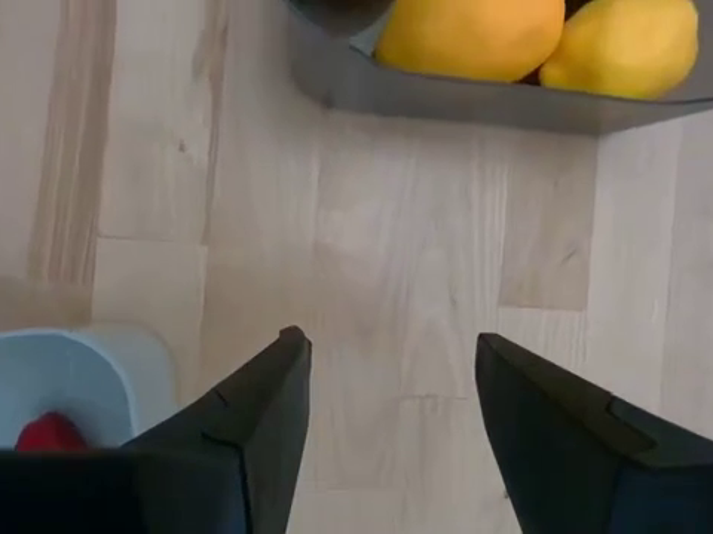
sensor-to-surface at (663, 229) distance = 25.1 cm
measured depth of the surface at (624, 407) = 7.3 cm
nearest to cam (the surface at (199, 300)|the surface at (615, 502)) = the surface at (615, 502)
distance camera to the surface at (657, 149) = 25.0 cm
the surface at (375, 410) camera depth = 22.6 cm
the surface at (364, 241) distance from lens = 22.6 cm
